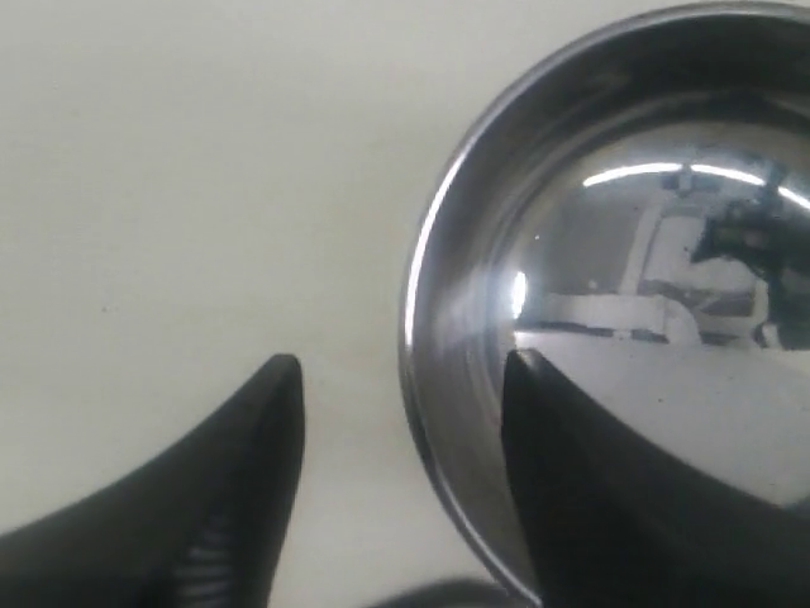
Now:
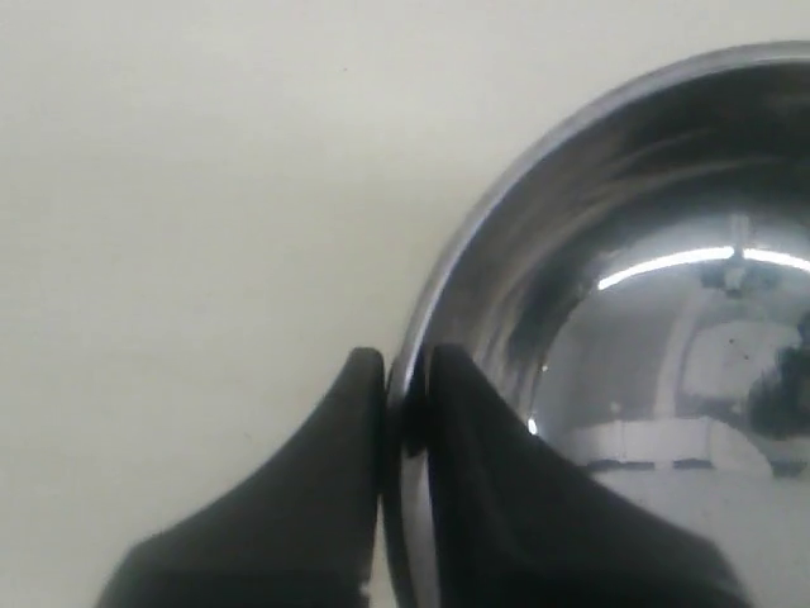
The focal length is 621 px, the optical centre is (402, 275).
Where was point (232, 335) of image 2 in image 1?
[309, 301]
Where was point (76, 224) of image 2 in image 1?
[181, 201]
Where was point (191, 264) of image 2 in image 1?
[277, 238]
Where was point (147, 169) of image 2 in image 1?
[242, 155]
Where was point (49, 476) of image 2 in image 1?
[151, 413]
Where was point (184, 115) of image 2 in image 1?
[275, 111]
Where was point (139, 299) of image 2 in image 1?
[232, 267]
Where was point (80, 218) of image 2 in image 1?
[184, 195]
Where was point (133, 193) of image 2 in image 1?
[230, 175]
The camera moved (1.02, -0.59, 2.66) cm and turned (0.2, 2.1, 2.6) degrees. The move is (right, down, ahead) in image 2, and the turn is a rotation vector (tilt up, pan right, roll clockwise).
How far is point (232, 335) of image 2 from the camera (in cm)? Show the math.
Same point in image 1: (309, 301)
Lens distortion: small
Corrected for the turn = (309, 301) rotated by (-0.2, -2.1, -2.6) degrees = (287, 308)
Parallax in x = 287 - 232 = 55 px
Pixels from centre = 287 - 402 = -115 px
Depth = (focal length * move right - pixels from centre * move ahead) / parallax = (621 * 1.02 - (-115) * 2.66) / 55 = (633.42 - (-305.9)) / 55 = 939.32 / 55 = 17.1 cm
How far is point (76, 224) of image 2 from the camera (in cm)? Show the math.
Same point in image 1: (181, 201)
Lens distortion: small
Corrected for the turn = (181, 201) rotated by (-0.2, -2.1, -2.6) degrees = (152, 213)
Parallax in x = 152 - 76 = 76 px
Pixels from centre = 152 - 402 = -250 px
Depth = (focal length * move right - pixels from centre * move ahead) / parallax = (621 * 1.02 - (-250) * 2.66) / 76 = (633.42 - (-665)) / 76 = 1298.42 / 76 = 17.1 cm
